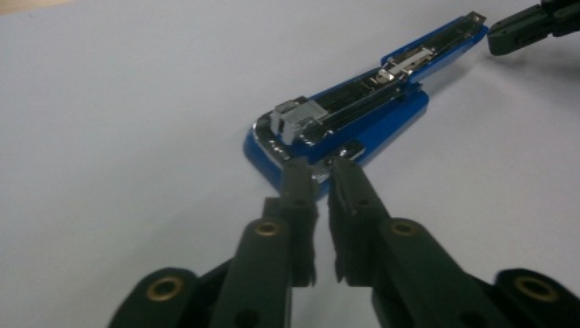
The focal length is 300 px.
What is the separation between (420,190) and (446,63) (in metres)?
0.11

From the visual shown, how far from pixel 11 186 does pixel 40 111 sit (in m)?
0.05

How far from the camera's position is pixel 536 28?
0.25 meters

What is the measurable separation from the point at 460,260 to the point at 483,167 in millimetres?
73

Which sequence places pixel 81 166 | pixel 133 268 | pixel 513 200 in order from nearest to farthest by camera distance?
pixel 133 268, pixel 81 166, pixel 513 200

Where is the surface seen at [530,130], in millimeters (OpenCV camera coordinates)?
(179, -25, 220)

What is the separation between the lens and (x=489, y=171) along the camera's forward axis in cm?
19.0

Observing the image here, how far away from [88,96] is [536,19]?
345 millimetres

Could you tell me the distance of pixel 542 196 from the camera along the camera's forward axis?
0.602ft

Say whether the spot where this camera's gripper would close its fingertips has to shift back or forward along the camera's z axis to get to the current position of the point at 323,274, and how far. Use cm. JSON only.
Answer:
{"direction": "forward", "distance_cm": 2.4}

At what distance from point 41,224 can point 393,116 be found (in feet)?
0.66

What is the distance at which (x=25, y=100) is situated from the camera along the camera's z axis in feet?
0.58

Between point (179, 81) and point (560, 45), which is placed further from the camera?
point (560, 45)

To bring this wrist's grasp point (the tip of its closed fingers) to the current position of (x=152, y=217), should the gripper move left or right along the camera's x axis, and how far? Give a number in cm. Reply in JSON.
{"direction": "left", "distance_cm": 7.6}

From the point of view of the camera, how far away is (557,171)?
19.8 centimetres

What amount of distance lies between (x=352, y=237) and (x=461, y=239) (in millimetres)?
112

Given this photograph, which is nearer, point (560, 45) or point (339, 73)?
point (339, 73)

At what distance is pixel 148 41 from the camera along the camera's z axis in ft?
0.74

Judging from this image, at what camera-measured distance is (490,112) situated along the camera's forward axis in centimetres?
22.7

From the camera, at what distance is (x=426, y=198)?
0.559 feet

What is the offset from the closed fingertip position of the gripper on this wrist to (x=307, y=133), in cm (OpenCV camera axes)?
(-0.1, -2.3, 3.8)

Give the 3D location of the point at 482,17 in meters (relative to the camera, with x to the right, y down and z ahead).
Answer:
(0.152, -0.117, 0.233)

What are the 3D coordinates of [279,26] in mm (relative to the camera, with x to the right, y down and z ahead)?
(-9, -122, 263)

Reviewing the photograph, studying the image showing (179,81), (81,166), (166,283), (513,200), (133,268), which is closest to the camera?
(166,283)

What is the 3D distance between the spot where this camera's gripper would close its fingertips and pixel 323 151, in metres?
0.05

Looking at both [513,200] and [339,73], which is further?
[339,73]

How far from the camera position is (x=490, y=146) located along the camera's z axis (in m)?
0.20
